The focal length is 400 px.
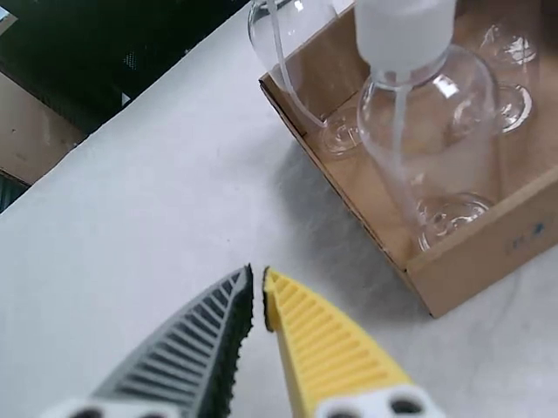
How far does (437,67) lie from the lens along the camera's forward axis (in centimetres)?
9.1

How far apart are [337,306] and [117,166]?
0.683 ft

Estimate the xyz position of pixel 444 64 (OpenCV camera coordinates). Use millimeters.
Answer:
(40, -32, 92)

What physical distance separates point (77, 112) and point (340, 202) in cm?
75.2

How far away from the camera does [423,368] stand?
0.15 m

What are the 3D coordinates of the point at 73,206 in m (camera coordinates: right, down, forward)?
(-0.151, 0.001, 0.306)

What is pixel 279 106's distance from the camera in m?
0.20

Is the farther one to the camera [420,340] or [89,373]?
[89,373]

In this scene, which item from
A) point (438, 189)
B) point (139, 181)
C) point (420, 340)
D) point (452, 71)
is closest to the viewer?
point (452, 71)

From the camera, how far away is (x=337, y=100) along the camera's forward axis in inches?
8.29

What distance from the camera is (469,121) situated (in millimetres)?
98

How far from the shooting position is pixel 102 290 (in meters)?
0.25

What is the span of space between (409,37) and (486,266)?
0.09 metres

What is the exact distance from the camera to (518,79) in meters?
0.18

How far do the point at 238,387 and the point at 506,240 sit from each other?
0.12 m

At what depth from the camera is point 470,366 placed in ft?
0.47

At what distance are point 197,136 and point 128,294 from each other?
0.373ft

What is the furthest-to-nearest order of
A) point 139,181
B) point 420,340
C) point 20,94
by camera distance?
point 20,94 > point 139,181 > point 420,340

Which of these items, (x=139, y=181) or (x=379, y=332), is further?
(x=139, y=181)

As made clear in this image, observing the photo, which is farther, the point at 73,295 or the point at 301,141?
the point at 73,295

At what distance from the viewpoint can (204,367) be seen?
0.09 meters

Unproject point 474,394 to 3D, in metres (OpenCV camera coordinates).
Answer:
(0.072, 0.066, 0.139)

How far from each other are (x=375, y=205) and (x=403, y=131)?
0.294ft
